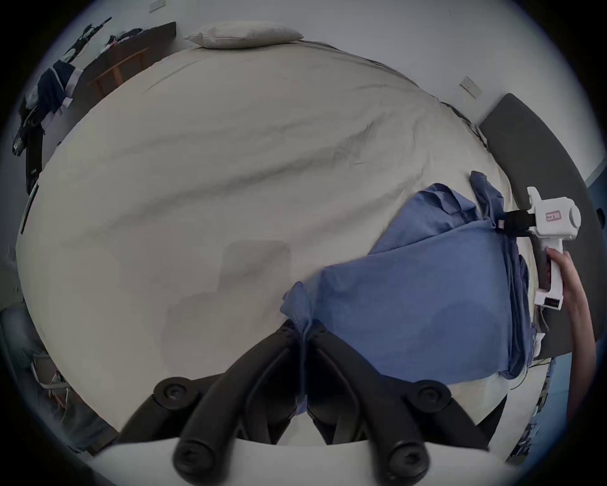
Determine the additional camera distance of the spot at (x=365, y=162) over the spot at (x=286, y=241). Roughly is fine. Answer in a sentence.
The spot at (x=365, y=162) sits 59 mm further back.

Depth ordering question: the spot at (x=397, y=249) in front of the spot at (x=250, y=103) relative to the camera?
Yep.

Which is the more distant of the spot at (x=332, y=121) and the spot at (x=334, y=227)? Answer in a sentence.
The spot at (x=332, y=121), it's more distant.

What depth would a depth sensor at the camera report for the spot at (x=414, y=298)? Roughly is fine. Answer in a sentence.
It's about 154 mm away.

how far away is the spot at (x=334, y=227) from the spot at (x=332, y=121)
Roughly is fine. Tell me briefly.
Straight line: 183 mm.

